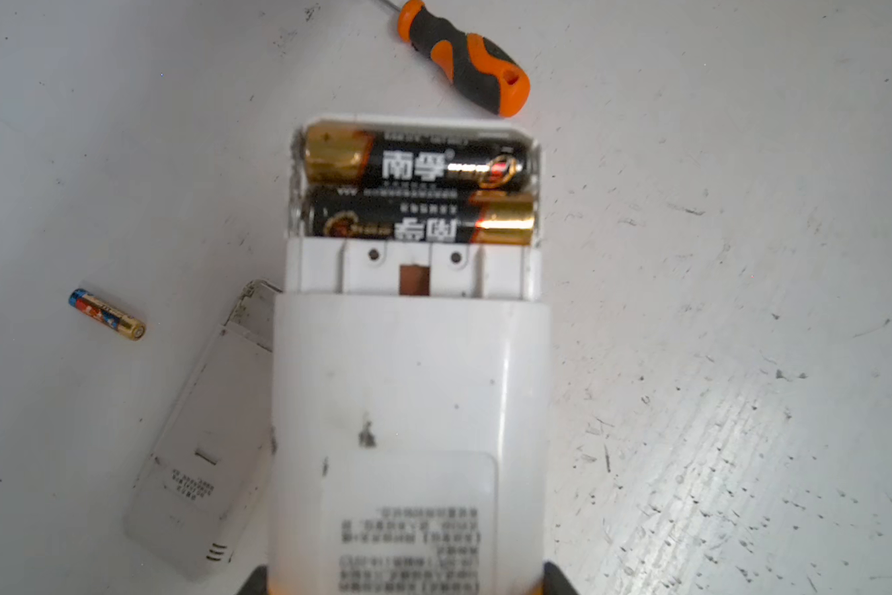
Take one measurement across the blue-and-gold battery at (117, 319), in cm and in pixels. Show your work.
Actual span ≈ 4.5 cm
Edge pixels: (71, 294), (143, 334)
Span in pixels = √((143 − 71)² + (334 − 294)²) = 82 px
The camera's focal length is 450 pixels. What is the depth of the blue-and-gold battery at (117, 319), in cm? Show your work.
Depth = focal length × actual span ÷ span in pixels = 450 × 4.5 ÷ 82 = 24.7 cm
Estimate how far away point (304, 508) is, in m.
0.081
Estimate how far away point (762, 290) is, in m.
0.211
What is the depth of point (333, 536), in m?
0.081
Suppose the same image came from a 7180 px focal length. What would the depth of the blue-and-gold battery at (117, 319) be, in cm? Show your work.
Depth = focal length × actual span ÷ span in pixels = 7180 × 4.5 ÷ 82 = 394.0 cm
